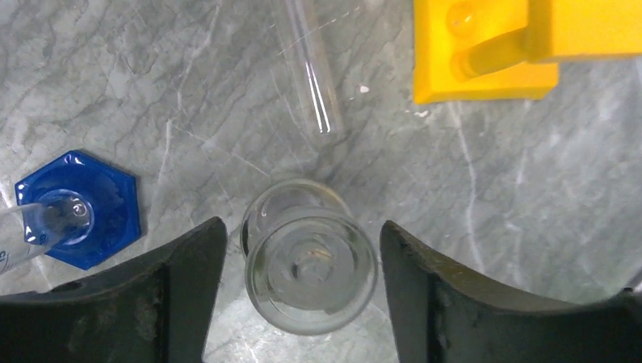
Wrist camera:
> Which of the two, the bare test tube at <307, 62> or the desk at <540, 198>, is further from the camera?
the desk
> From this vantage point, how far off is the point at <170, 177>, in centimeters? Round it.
17 cm
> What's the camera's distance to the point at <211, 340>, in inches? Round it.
7 in
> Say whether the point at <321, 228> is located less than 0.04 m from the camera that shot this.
nope
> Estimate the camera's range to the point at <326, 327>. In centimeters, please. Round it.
10 cm
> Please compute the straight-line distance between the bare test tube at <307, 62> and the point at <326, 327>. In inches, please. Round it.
5 in
